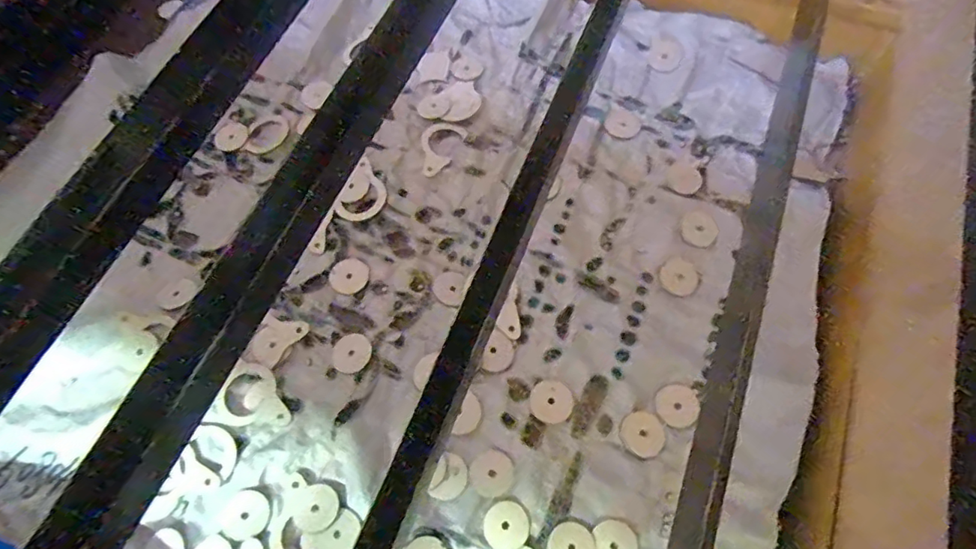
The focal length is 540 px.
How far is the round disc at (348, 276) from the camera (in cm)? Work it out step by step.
Edge pixels: (328, 276), (369, 276)
True size ≈ 3.4 cm
Size in the image = 369 - 328 = 41 px
Distance from the camera = focal length · true size / size in the image = 540 · 3.4 / 41 = 44.8 cm
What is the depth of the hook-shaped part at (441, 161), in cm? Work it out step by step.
Edge pixels: (456, 125), (424, 175)
True size ≈ 5.5 cm
Size in the image = √((456 - 424)² + (175 - 125)²) = 59 px
Distance from the camera = focal length · true size / size in the image = 540 · 5.5 / 59 = 50.3 cm
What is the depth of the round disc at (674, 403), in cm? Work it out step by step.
Edge pixels: (654, 406), (700, 406)
True size ≈ 3.4 cm
Size in the image = 700 - 654 = 46 px
Distance from the camera = focal length · true size / size in the image = 540 · 3.4 / 46 = 39.9 cm
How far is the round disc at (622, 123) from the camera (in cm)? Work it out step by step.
Edge pixels: (607, 115), (639, 131)
True size ≈ 3.4 cm
Size in the image = √((639 - 607)² + (131 - 115)²) = 36 px
Distance from the camera = focal length · true size / size in the image = 540 · 3.4 / 36 = 51.0 cm
